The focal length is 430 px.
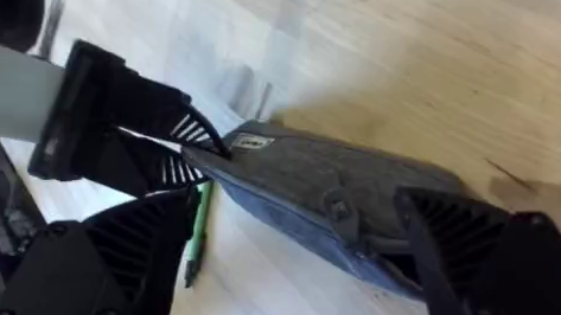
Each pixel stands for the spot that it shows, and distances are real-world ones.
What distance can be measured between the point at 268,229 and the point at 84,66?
8.08 inches

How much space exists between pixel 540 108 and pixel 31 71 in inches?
12.62

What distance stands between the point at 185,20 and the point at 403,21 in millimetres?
267

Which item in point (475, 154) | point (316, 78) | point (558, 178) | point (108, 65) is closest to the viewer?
point (558, 178)

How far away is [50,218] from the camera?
0.706 m

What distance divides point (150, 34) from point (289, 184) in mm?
352

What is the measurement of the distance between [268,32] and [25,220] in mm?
626

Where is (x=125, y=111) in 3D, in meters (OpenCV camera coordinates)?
(-0.114, -0.033, 0.323)

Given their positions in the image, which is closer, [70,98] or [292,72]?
[70,98]

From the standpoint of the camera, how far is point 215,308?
0.447 meters

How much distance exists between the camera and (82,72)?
11.84 inches

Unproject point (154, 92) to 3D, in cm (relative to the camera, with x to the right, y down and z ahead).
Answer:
(-9.2, -4.7, 32.1)

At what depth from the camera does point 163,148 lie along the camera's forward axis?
1.118ft

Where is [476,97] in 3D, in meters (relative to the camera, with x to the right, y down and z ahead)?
(0.131, -0.040, 0.288)

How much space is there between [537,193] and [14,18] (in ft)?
1.119

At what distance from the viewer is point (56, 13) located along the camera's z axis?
0.701m

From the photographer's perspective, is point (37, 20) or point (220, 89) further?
point (220, 89)

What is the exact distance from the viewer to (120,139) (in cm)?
32.2

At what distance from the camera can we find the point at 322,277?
36.4cm

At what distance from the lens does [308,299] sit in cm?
37.2

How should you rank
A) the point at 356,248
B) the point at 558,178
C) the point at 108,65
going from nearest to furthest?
1. the point at 356,248
2. the point at 558,178
3. the point at 108,65

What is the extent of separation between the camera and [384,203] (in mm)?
253
